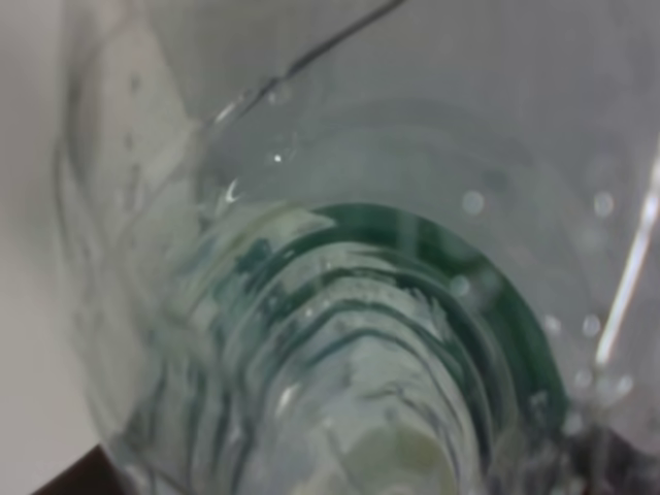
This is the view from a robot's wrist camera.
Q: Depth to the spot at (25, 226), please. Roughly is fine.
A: approximately 31 centimeters
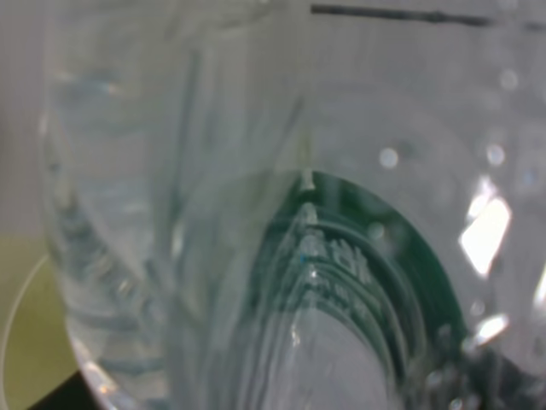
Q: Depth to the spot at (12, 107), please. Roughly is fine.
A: approximately 32 centimeters
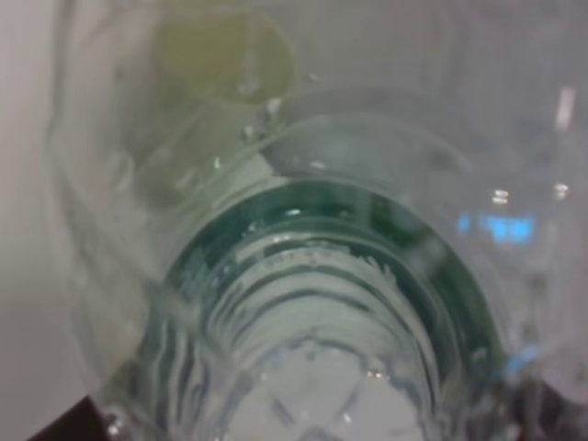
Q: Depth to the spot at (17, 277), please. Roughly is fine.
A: approximately 31 centimeters
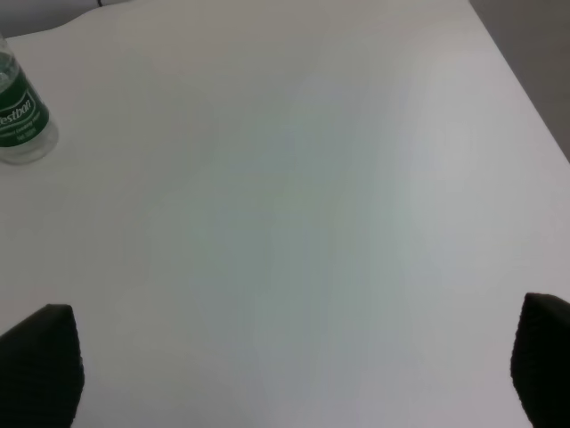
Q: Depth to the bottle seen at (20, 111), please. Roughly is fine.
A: approximately 38 centimeters
